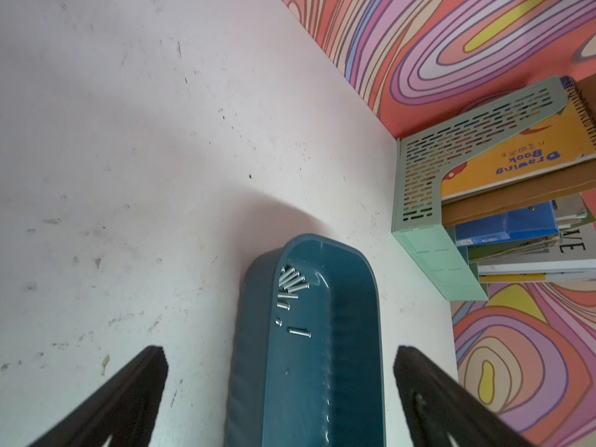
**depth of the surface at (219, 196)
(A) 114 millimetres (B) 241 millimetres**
(B)

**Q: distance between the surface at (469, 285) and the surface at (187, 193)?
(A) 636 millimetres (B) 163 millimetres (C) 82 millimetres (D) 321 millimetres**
(A)

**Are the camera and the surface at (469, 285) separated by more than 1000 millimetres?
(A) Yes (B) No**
(B)

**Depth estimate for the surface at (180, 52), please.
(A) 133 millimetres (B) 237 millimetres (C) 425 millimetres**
(B)

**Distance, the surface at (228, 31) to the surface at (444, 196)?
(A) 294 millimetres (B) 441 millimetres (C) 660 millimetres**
(B)

